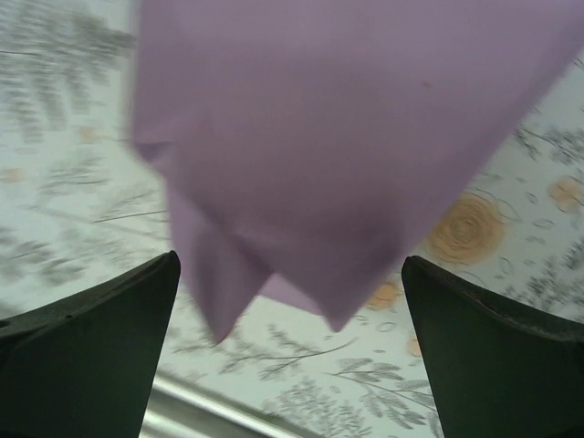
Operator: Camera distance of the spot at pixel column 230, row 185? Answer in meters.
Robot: Around 0.201 meters.
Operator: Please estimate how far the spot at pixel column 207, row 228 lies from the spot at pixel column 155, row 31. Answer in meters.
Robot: Around 0.111 meters.
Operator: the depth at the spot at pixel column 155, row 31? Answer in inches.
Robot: Around 7.6 inches.
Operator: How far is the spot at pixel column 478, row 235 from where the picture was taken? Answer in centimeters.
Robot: Around 18.7 centimeters.
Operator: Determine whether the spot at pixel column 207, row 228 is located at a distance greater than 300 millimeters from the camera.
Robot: No.
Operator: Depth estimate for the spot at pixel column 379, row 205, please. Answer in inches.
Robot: Around 7.5 inches.
